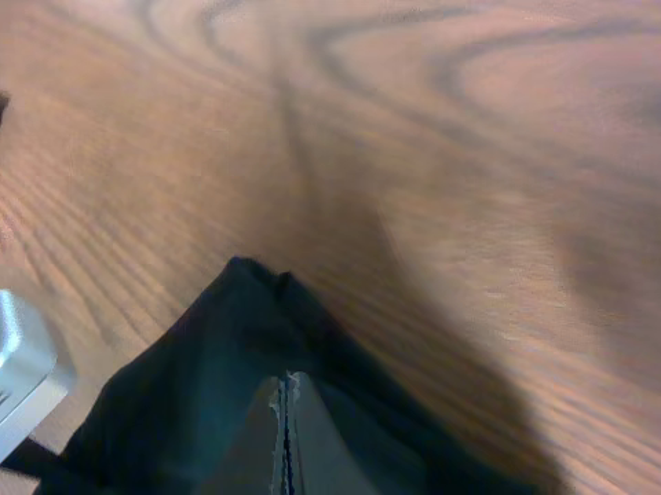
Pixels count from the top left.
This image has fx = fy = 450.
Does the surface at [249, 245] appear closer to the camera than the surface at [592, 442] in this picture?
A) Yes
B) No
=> B
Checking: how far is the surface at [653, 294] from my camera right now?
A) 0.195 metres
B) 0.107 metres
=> A
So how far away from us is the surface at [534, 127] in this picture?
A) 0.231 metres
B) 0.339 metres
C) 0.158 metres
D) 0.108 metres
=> A
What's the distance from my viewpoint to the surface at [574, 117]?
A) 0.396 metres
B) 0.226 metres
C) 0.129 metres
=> B
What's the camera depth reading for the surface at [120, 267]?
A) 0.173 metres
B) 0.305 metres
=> B
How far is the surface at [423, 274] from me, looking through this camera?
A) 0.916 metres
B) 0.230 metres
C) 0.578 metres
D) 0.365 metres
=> B
